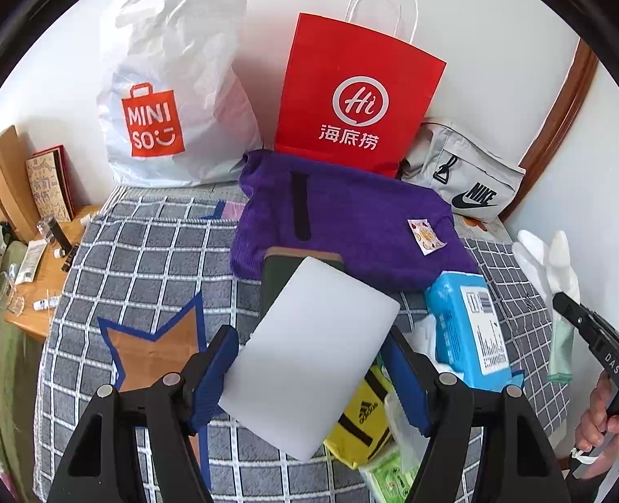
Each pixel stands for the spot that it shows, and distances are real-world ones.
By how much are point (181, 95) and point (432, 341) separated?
381mm

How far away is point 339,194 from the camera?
0.40 m

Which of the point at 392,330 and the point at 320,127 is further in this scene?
the point at 320,127

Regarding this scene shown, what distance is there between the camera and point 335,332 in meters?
0.10

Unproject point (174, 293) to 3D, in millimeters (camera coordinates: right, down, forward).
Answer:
(-147, 44, 241)

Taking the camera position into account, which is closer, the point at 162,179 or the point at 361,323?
the point at 361,323

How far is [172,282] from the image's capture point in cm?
24.8

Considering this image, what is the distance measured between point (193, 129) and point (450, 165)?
0.43 meters

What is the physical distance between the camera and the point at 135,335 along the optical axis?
19.7cm

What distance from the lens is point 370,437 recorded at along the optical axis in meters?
0.18

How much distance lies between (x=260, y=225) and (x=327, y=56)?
0.25 metres

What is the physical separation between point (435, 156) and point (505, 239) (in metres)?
0.31

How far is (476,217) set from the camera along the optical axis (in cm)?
48.1

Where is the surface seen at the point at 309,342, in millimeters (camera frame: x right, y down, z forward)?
(0, 36, 94)

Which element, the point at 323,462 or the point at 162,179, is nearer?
the point at 323,462

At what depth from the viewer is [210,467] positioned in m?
0.14

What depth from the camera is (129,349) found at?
18.7 centimetres
